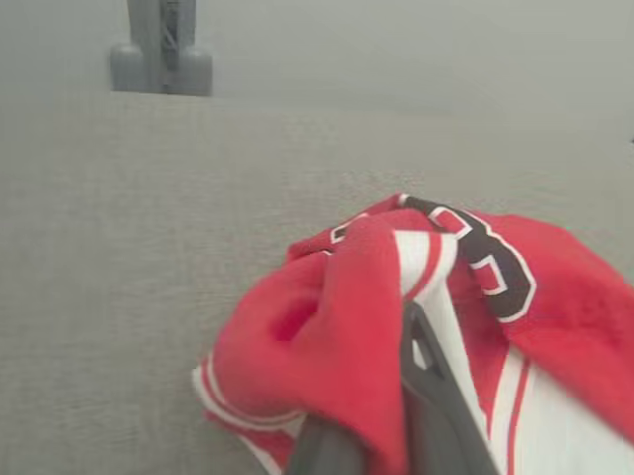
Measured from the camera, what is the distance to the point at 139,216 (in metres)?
0.23

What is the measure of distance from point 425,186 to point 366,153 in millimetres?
49

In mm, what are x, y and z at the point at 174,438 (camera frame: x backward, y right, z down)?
(-163, -52, 74)

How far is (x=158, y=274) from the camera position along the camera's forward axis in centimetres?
20.8

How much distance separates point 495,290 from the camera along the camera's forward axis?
0.16 m

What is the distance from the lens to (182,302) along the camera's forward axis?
0.659 ft

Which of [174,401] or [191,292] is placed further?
[191,292]

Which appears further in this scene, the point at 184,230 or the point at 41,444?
the point at 184,230

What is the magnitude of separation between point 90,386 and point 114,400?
1.0cm

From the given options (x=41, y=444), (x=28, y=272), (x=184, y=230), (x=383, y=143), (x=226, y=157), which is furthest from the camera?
(x=383, y=143)

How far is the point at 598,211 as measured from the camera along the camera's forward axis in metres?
0.38

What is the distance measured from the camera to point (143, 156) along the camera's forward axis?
10.20 inches

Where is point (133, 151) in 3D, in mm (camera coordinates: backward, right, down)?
(-260, -97, -45)

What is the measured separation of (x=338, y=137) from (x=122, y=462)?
9.60 inches

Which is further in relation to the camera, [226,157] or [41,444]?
[226,157]

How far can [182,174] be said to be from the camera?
0.840 ft

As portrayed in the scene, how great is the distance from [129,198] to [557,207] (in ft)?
1.06

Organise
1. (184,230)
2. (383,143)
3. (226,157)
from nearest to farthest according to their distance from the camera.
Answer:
(184,230)
(226,157)
(383,143)

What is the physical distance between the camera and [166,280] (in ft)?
0.68

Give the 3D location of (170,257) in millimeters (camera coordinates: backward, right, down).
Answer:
(-216, -66, 10)

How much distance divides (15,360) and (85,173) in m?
0.10

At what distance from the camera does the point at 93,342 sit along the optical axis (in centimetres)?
18.1

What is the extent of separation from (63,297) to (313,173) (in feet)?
0.51
